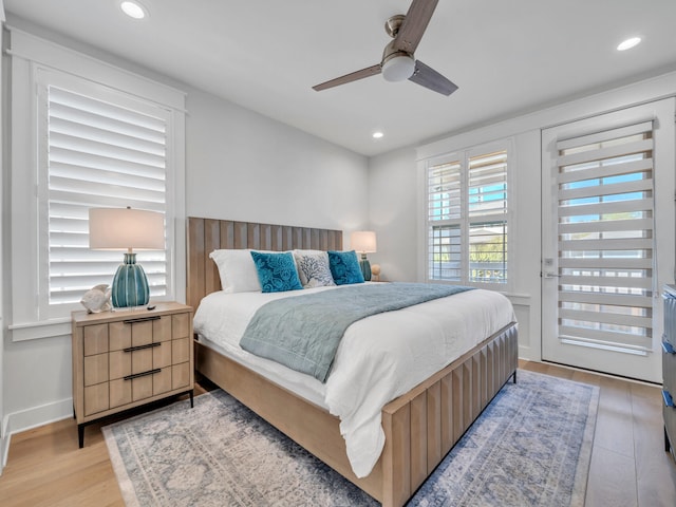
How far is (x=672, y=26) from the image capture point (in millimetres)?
2107

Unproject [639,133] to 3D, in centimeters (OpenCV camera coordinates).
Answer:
(270, -107, 267)

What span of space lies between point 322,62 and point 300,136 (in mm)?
1397

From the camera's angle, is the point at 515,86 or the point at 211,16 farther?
the point at 515,86

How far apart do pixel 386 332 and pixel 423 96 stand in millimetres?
2655

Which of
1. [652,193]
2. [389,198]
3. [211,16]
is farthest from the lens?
[389,198]

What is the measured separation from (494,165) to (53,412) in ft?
15.3

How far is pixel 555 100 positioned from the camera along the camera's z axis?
311 centimetres

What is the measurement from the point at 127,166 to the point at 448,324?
271 cm

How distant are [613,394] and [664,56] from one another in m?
2.80

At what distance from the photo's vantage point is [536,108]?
324cm

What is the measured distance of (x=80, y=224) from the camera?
7.30 ft

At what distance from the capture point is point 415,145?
430cm

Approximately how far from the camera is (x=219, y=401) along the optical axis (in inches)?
91.3

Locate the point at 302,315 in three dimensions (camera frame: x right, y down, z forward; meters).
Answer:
(-0.19, 0.34, 1.63)

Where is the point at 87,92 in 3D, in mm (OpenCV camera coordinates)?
(-1914, -1229, 2275)

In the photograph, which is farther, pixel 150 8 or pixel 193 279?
pixel 193 279

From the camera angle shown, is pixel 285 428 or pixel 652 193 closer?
pixel 285 428

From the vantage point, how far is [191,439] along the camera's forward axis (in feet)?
6.01

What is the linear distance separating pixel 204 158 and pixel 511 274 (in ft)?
11.5

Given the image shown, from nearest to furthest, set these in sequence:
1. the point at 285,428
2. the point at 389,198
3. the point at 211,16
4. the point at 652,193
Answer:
the point at 285,428, the point at 211,16, the point at 652,193, the point at 389,198

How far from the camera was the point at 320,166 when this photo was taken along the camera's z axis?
13.5ft

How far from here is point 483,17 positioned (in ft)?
6.61
